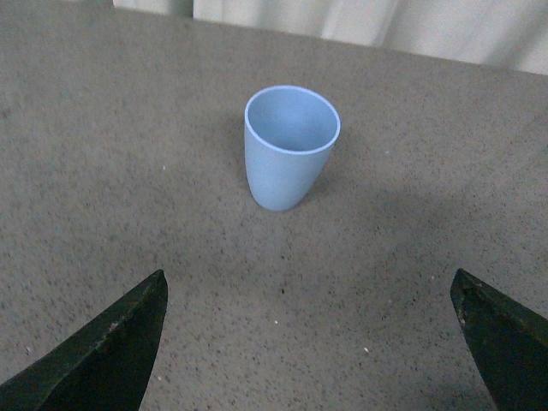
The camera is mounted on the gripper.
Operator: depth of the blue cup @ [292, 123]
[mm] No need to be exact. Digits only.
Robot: 328
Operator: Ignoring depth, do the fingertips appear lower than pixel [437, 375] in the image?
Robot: no
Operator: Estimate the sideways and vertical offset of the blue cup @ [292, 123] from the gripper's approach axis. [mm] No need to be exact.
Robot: right: 9, down: 23
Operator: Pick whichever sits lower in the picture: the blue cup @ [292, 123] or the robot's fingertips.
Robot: the robot's fingertips
